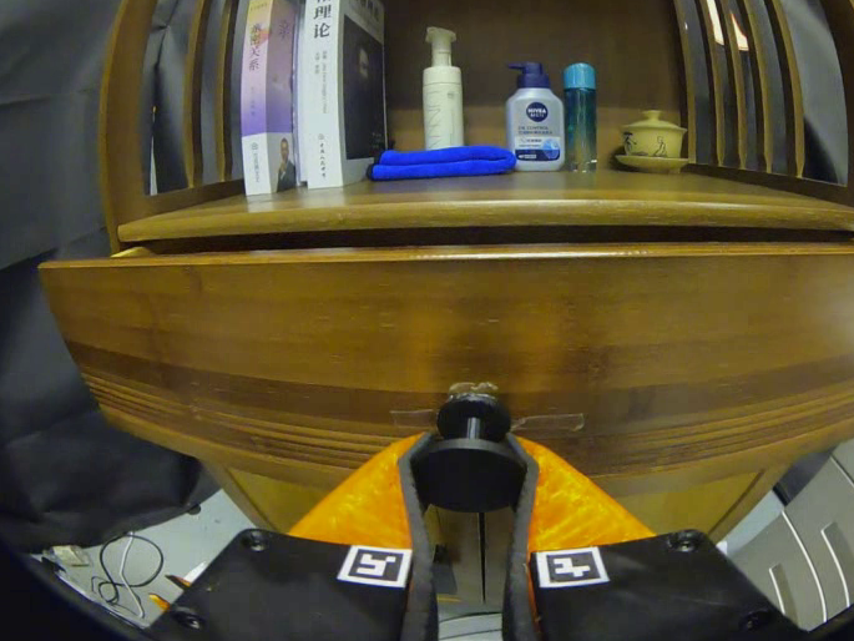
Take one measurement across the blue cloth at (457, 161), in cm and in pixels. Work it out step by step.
True span ~ 13.0 cm
Edge pixels: (373, 166), (515, 158)
Span in the image = sqrt((515 - 373)**2 + (166 - 158)**2) = 142 px
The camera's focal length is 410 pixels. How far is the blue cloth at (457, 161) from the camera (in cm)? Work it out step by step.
Depth = focal length * true span / span in the image = 410 * 13.0 / 142 = 37.5 cm
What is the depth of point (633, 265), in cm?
12.6
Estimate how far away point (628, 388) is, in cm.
14.4
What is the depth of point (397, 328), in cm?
14.0
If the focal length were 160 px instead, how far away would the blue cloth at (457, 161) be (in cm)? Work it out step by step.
Depth = focal length * true span / span in the image = 160 * 13.0 / 142 = 14.6 cm
